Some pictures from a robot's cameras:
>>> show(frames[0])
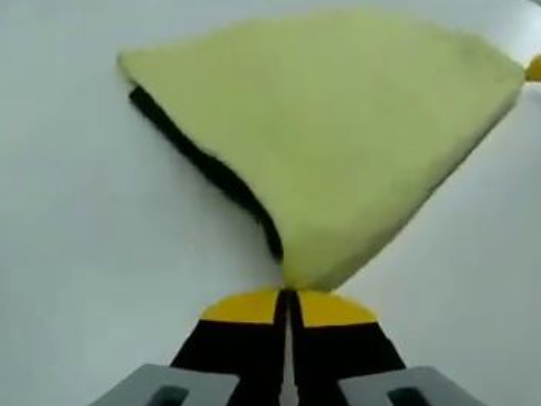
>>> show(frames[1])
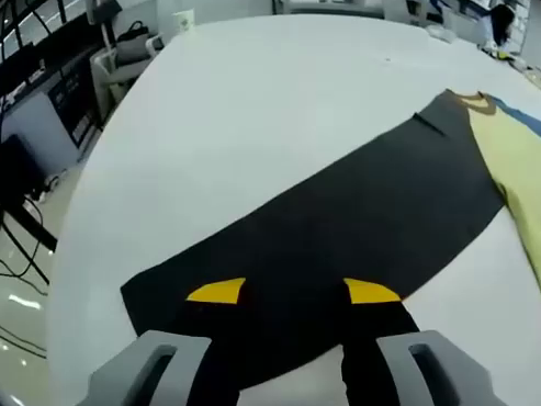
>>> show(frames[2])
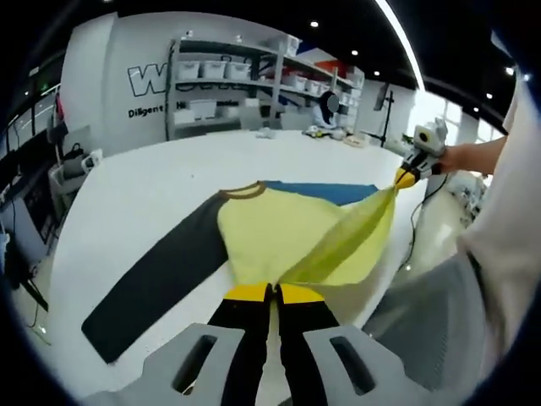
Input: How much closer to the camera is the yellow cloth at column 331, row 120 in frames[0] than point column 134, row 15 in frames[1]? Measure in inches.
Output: 41.4 in
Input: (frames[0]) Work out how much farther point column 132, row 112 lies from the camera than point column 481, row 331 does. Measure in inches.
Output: roughly 2.3 in
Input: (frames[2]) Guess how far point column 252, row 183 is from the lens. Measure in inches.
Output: roughly 21.3 in
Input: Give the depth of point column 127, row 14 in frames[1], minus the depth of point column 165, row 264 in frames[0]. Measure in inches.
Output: 42.8 in
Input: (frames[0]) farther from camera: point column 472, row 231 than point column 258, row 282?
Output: yes
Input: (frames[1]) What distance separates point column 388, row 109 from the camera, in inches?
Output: roughly 9.3 in
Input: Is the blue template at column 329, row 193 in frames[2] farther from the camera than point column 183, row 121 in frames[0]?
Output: yes
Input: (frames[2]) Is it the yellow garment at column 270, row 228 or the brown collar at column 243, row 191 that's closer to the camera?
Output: the yellow garment
